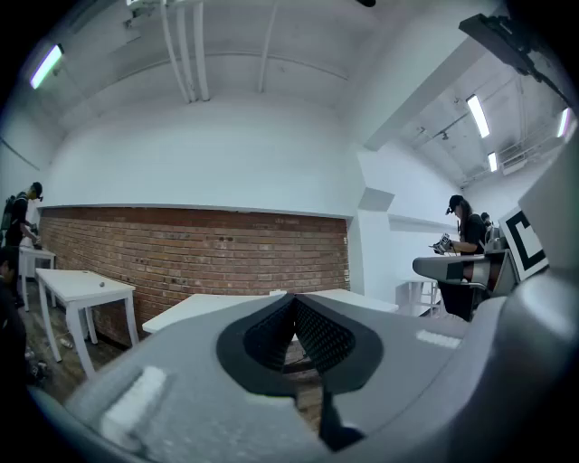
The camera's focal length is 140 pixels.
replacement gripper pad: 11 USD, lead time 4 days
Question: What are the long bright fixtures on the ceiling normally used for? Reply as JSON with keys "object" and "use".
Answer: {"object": "ceiling light", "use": "lighting the room"}

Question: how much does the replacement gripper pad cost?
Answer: 11 USD

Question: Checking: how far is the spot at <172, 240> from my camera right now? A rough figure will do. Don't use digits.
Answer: eighty-seven centimetres

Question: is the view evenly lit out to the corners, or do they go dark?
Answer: corners go dark

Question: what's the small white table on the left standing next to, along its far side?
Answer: the brick wall

